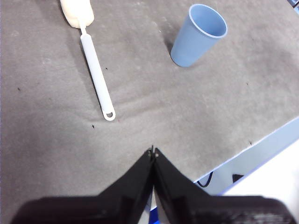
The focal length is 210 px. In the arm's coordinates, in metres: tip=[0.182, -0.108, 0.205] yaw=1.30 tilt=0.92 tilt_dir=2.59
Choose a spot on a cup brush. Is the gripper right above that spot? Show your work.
Cup brush: pixel (93, 66)
Going straight down, the gripper lands at: (105, 198)
Offset right in the image ≈ -0.045 m
Offset up in the image ≈ 0.211 m
Image right, in the arm's axes = (cos(yaw), sin(yaw)) = (cos(1.30), sin(1.30)) = (0.267, 0.964)
Image up, in the arm's axes = (-sin(yaw), cos(yaw)) = (-0.964, 0.267)
Move = offset right × image right + offset up × image up = -0.045 × (0.267, 0.964) + 0.211 × (-0.964, 0.267) = (-0.215, 0.013) m
Goal = tip + move = (0.182, -0.108) + (-0.215, 0.013) = (-0.033, -0.095) m
Length of the move = √((-0.215)² + 0.013²) = 0.215 m
Lined up (within 0.02 m)? 0.215 ≥ 0.02, so no
